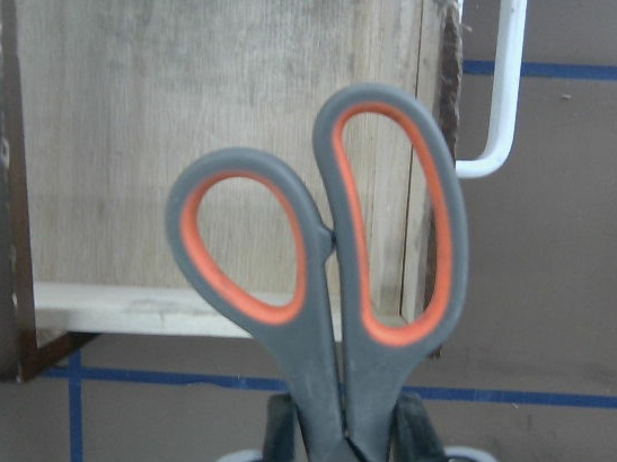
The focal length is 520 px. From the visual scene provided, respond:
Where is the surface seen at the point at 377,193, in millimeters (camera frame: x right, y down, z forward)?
(35, -19, 271)

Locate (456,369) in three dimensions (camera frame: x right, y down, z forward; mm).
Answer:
(114, 106, 402)

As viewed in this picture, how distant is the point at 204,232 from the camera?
27.3 centimetres

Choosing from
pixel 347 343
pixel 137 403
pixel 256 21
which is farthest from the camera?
pixel 137 403

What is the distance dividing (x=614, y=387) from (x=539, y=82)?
0.24 metres

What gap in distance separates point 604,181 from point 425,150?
0.29 m

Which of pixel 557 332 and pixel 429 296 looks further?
pixel 557 332

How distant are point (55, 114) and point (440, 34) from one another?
18.8 centimetres

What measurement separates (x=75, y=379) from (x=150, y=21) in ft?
0.96

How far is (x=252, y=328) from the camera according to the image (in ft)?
0.48

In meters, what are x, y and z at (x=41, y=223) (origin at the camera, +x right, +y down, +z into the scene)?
(-0.138, -0.004, 0.269)

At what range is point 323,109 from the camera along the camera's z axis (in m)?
0.15

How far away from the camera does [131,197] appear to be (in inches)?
10.59

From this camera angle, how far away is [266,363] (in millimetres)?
408

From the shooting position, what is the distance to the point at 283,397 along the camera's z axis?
15.7 centimetres

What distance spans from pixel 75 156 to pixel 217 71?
0.08 metres

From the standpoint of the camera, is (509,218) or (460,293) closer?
(460,293)

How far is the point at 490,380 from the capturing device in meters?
0.40

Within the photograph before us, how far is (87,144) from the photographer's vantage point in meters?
0.27

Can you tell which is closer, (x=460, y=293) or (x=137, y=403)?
(x=460, y=293)

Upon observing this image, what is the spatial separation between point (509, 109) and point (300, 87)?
10.1 centimetres

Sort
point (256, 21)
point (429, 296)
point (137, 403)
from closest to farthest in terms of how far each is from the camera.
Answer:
point (429, 296) < point (256, 21) < point (137, 403)

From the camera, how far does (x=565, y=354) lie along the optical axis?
0.40 m
